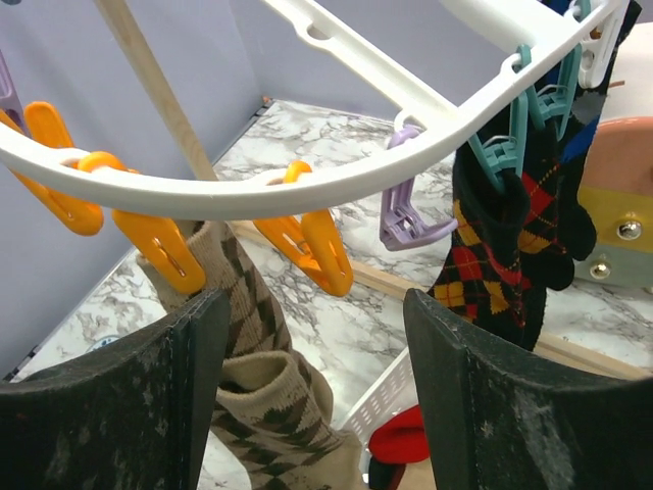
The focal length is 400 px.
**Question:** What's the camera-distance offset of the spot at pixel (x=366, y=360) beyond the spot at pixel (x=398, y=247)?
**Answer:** I'd say 317 millimeters.

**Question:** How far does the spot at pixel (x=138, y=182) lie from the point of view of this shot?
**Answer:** Close to 120 millimeters.

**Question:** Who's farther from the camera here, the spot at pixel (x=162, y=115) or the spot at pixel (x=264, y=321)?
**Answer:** Looks like the spot at pixel (x=162, y=115).

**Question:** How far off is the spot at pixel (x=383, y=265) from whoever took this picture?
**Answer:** It's roughly 582 millimeters from the lens.

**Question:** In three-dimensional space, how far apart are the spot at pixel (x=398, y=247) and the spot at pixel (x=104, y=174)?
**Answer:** Straight line: 124 millimeters.

